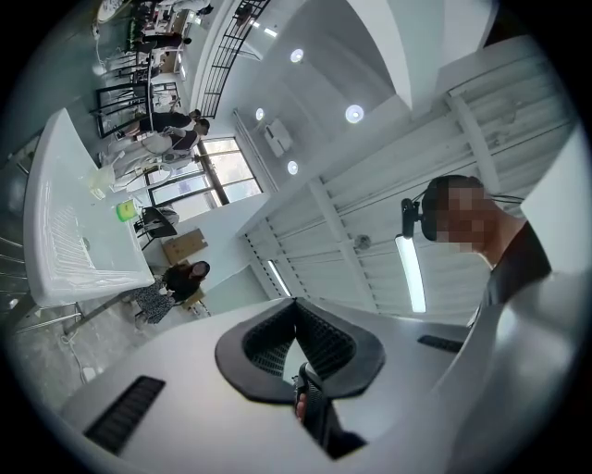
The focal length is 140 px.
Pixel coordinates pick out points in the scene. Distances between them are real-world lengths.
The segment joining the point at (242, 155) and the point at (252, 175) has a length of one hundred seventeen centimetres.
From where the picture was taken, the point at (368, 263) is about two hundred two centimetres away.
Along the camera's viewing axis, the point at (281, 131) is four hundred eighty-eight centimetres out.
